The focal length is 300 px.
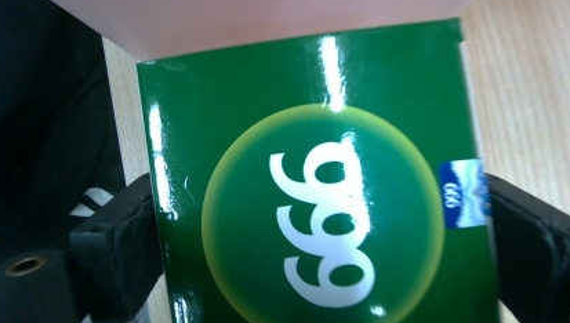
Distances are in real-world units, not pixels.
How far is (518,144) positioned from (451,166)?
4.43 inches

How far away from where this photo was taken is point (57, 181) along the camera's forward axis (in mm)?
230

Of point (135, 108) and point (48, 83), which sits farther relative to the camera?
point (48, 83)

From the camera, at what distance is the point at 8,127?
0.544 ft

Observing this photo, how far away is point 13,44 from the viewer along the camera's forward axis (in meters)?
0.151

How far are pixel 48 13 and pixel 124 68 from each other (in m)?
0.061

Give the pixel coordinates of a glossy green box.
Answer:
[319,133]

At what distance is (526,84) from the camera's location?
14.5 centimetres

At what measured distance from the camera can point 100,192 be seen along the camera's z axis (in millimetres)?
265

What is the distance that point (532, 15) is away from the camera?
0.145 meters

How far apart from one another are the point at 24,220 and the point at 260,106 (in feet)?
0.876

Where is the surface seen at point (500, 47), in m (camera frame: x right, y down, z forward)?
(0.106, -0.056, 0.145)

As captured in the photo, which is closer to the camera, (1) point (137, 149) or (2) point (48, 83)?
(1) point (137, 149)

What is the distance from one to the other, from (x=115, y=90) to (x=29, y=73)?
60 mm

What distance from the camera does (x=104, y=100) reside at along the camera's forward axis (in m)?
0.220

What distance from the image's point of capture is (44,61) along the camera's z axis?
16.4 centimetres

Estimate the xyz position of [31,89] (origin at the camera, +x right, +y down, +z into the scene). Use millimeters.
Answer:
(-139, -40, 163)

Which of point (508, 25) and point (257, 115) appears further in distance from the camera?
point (508, 25)
